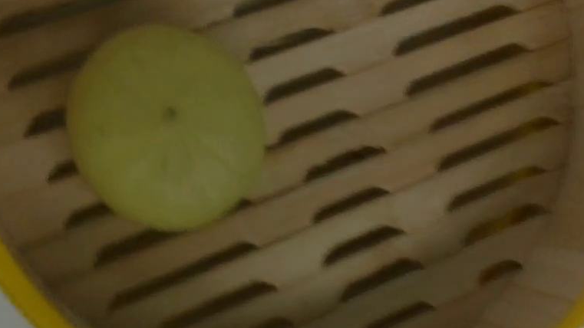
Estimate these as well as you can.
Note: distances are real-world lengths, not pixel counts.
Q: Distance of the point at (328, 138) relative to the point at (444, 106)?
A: about 1.8 inches
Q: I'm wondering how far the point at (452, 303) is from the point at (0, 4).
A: about 6.9 inches
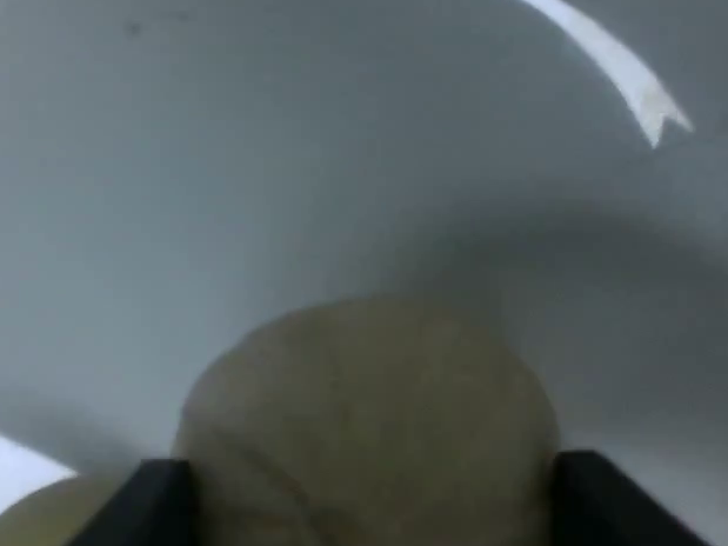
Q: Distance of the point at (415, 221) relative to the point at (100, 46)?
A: about 2.1 inches
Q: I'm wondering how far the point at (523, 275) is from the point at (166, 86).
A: about 2.3 inches
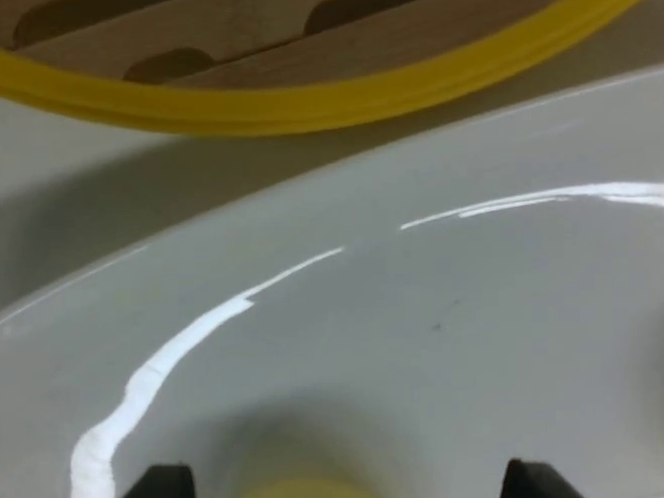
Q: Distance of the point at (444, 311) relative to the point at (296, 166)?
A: about 1.9 inches
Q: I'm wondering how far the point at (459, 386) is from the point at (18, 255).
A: about 4.3 inches
